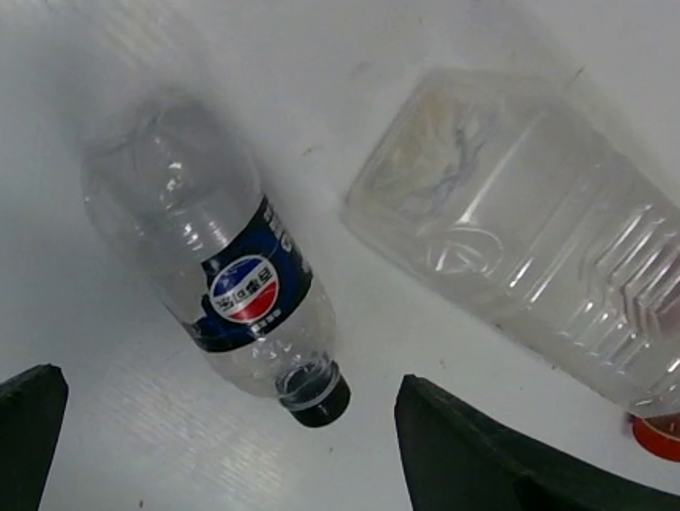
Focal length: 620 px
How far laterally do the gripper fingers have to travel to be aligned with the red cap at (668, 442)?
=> 25.6 cm right
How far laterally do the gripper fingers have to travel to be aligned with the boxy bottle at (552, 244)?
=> 11.5 cm right
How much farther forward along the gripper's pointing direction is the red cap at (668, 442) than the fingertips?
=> 9.4 cm
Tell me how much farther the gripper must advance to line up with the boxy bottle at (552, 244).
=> 8.1 cm
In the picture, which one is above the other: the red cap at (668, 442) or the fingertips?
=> the fingertips
